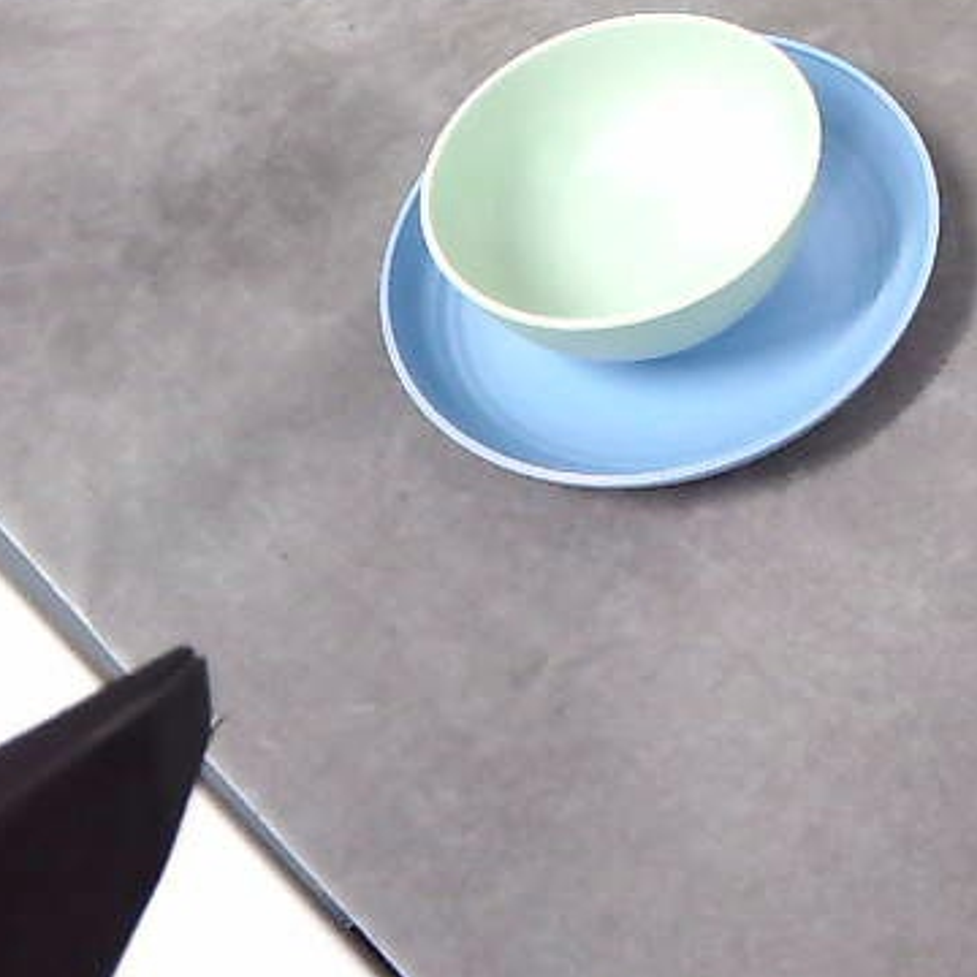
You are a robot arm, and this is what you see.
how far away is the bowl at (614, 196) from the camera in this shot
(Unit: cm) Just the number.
45.9
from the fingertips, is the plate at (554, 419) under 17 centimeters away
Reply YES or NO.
NO
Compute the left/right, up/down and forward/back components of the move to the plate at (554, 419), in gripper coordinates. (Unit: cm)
3.5 left, 8.9 down and 28.4 forward
